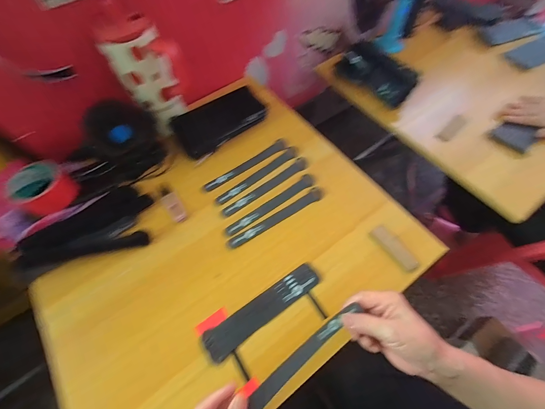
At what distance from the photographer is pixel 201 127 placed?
2.252ft

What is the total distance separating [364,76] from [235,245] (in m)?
0.52

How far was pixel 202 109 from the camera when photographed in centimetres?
66.9

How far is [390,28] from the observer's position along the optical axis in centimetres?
67.4

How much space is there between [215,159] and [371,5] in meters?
0.62

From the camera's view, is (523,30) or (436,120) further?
(523,30)

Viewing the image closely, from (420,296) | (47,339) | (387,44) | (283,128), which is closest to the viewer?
(47,339)

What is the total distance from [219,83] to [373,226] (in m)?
0.56

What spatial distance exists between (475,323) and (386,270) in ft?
1.85

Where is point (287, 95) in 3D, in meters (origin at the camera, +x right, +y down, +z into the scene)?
(0.050, -0.351, 0.778)

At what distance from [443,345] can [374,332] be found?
0.254ft

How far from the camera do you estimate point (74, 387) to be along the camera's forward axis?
1.116 ft

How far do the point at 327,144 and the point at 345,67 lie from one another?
0.847 ft

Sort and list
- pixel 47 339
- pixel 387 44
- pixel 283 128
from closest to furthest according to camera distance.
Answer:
1. pixel 47 339
2. pixel 283 128
3. pixel 387 44

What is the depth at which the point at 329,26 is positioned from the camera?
0.66 meters

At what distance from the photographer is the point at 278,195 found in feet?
1.50

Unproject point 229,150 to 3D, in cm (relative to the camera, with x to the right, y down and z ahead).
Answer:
(-9.5, -12.0, 53.4)

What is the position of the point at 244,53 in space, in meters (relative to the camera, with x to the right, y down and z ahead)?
(-0.075, -0.409, 0.651)

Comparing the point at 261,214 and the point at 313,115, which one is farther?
the point at 313,115

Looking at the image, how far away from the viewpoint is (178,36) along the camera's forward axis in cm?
55.1

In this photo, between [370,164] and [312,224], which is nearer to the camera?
[312,224]

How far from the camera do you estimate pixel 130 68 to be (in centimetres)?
39.7

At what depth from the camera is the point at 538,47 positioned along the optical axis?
2.475 ft
